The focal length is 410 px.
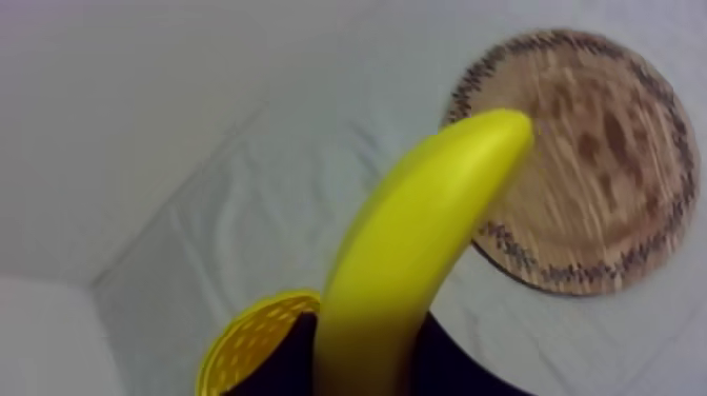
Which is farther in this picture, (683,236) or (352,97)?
(352,97)

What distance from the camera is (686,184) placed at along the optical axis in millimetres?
348

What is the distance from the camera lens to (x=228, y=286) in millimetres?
529

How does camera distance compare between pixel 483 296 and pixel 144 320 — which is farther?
pixel 144 320

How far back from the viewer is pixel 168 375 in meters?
0.530

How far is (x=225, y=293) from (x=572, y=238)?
0.440 metres

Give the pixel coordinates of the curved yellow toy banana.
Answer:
[420,242]

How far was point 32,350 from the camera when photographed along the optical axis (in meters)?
0.407

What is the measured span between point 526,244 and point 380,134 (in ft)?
0.715

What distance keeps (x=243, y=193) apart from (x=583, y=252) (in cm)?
43.5

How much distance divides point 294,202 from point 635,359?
45.6 centimetres

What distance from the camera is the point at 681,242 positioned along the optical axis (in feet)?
1.123

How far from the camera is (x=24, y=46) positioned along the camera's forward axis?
0.327m

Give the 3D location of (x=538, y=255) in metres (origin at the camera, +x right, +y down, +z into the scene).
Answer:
(0.196, 0.056, 0.398)

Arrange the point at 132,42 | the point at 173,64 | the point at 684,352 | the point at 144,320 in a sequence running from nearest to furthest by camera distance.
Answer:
the point at 684,352 → the point at 132,42 → the point at 173,64 → the point at 144,320

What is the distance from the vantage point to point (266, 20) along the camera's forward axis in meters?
0.509

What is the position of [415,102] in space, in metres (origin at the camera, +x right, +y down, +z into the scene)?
(0.076, -0.122, 0.487)

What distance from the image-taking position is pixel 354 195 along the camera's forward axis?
0.492 metres
